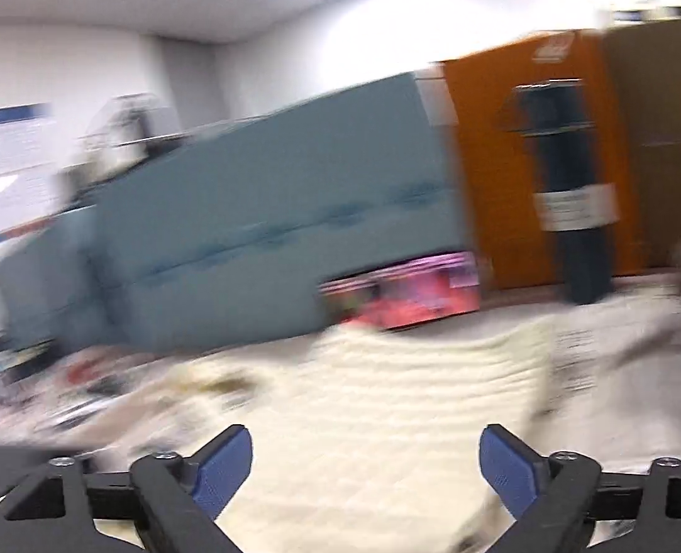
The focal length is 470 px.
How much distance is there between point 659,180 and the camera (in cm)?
41.2

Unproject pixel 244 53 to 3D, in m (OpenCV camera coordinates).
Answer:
(-0.957, -2.197, 4.099)

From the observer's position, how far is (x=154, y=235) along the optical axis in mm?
556

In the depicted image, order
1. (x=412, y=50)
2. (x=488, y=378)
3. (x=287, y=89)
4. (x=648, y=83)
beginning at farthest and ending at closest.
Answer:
(x=287, y=89)
(x=412, y=50)
(x=648, y=83)
(x=488, y=378)

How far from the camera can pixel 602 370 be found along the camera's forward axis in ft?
0.897

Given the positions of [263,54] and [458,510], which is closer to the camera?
[458,510]

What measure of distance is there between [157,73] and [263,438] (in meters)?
3.867

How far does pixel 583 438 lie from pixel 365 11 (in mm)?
4150

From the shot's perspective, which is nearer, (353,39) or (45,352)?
(45,352)

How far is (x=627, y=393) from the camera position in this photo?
0.245 metres

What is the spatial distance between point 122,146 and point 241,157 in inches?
9.09

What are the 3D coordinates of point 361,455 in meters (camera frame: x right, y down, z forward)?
(0.012, 0.103, 0.254)

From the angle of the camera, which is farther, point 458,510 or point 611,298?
point 611,298

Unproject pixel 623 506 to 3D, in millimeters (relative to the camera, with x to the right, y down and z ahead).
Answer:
(55, 44, 70)

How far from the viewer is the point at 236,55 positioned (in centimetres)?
412.8

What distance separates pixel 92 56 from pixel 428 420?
11.890 feet

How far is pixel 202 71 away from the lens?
12.648 ft

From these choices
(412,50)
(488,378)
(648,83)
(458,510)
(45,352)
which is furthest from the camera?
(412,50)

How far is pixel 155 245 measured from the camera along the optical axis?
0.560 m

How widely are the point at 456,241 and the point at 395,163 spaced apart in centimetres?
10.7

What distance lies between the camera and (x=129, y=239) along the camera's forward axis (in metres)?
0.566

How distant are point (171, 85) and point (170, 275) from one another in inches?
141.31

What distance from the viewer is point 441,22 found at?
11.164ft
